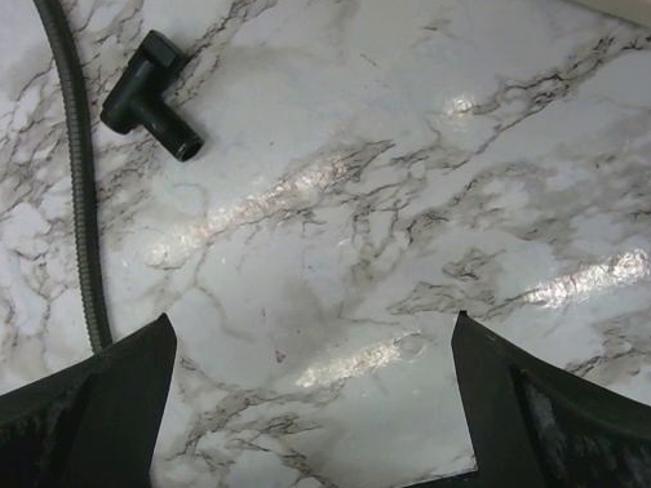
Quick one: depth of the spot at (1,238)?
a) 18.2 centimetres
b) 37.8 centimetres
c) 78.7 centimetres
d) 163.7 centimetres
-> b
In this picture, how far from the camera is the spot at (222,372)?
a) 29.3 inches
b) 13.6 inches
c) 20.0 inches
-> b
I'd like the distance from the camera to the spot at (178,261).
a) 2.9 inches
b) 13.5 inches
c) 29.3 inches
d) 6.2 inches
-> b
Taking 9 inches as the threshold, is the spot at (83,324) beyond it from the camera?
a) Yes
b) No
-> a
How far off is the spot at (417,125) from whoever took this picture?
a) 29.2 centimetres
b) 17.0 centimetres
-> a
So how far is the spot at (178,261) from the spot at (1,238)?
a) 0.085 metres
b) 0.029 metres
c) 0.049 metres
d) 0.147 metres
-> d
